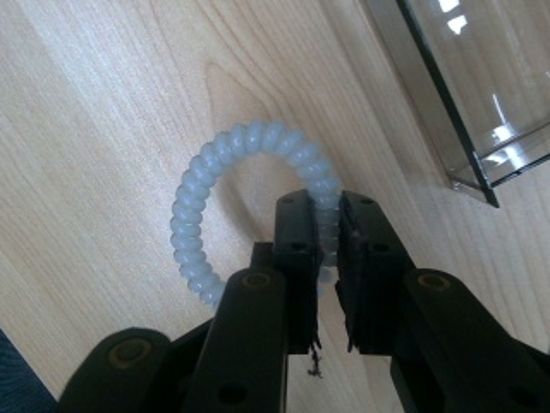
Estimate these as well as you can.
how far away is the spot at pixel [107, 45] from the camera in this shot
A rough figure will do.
about 13 cm

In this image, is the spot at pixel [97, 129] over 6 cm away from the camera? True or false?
true

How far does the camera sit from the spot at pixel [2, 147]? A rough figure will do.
about 14 cm

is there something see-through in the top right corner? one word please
yes

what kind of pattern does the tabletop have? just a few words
light wood grain

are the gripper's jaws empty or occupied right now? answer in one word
occupied

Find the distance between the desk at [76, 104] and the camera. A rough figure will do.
about 14 cm

